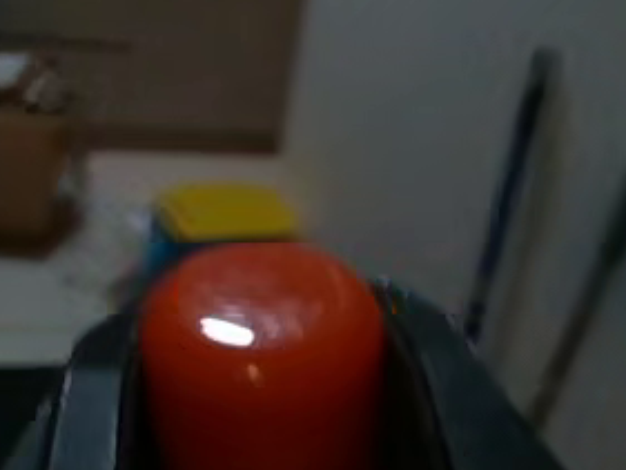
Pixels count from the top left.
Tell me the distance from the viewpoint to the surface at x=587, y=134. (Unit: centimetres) 96.4 cm
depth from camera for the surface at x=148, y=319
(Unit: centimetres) 9.0 cm
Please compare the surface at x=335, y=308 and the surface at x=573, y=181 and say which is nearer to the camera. the surface at x=335, y=308
